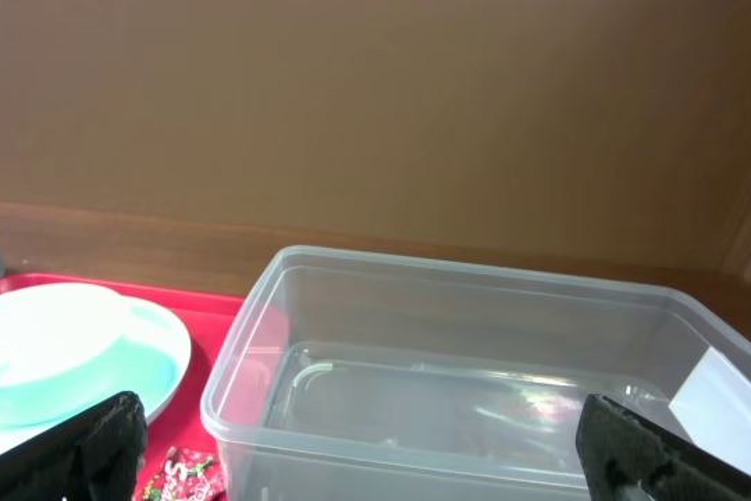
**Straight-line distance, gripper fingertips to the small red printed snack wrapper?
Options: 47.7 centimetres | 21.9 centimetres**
21.9 centimetres

